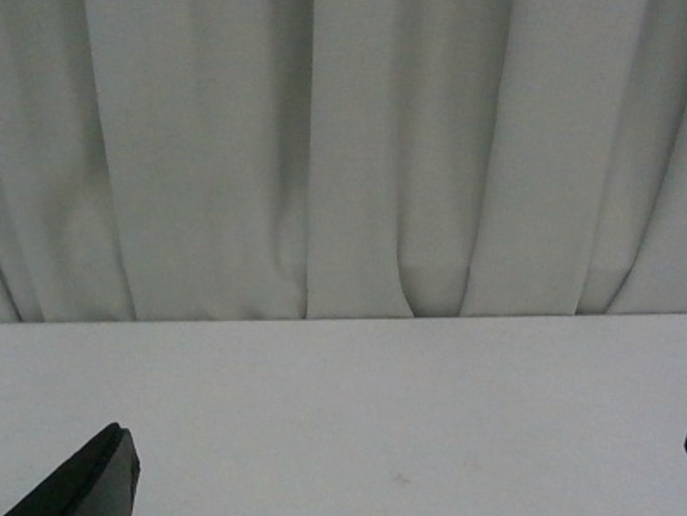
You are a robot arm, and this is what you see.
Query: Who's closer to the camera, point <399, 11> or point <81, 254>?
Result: point <399, 11>
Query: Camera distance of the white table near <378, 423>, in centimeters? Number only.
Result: 47.4
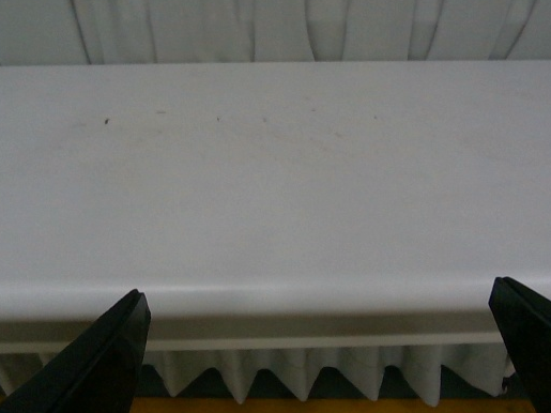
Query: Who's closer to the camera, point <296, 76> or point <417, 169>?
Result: point <417, 169>
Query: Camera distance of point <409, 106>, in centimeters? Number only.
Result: 50.6
